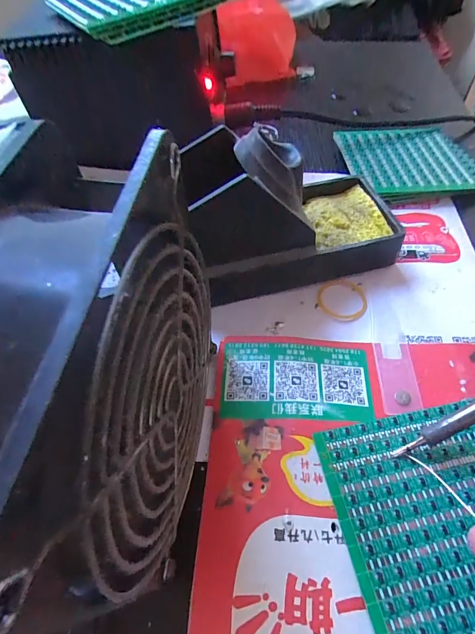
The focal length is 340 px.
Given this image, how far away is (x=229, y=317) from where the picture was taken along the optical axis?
213mm

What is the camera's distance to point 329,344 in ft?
0.636

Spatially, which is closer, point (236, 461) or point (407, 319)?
point (236, 461)

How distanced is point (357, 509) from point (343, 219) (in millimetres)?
181

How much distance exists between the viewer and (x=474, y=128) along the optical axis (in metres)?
0.347

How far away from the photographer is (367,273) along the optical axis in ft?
0.757

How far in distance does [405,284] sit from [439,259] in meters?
0.038

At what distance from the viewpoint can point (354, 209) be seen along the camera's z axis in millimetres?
244

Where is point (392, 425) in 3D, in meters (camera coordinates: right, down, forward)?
(0.079, 0.055, 0.160)

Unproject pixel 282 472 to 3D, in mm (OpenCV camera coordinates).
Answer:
(22, 74, 150)

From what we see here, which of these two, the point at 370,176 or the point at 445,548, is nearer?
the point at 445,548

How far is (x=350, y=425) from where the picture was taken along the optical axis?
162 millimetres

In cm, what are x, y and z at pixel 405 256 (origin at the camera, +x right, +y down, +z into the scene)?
(12.1, -4.1, 24.1)

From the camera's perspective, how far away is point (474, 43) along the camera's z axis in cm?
131.9

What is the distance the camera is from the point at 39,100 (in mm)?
282

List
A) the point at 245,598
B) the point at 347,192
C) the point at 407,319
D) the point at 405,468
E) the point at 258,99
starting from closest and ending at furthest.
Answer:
the point at 245,598 → the point at 405,468 → the point at 407,319 → the point at 347,192 → the point at 258,99

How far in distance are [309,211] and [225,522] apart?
0.663ft

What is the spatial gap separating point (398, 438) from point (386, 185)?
200mm

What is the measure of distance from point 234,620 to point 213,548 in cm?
2.6

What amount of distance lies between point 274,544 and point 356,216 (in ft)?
0.681

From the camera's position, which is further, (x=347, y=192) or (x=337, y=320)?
(x=347, y=192)

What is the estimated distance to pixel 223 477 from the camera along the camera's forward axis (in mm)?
151

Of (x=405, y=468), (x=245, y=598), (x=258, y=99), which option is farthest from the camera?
(x=258, y=99)
